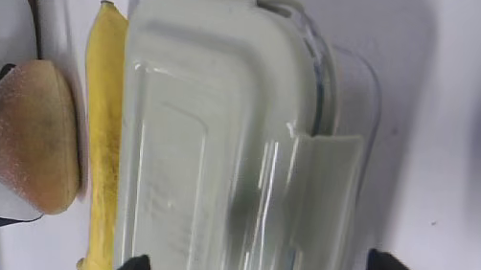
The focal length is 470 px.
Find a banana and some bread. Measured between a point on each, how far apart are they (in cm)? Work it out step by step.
Banana: at (104, 55), depth ≈ 25.6 cm
Bread: at (31, 136), depth ≈ 33.4 cm
Gap in the image plane ≈ 8.6 cm
Depth gap = 33.4 - 25.6 = 7.8 cm
Straight-line distance = sqrt(gap in the image plane^2 + depth gap^2) = sqrt(8.6^2 + 7.8^2) = 11.6 cm
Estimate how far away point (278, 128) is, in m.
0.121
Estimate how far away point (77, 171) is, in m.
0.368
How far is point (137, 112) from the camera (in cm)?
17.1
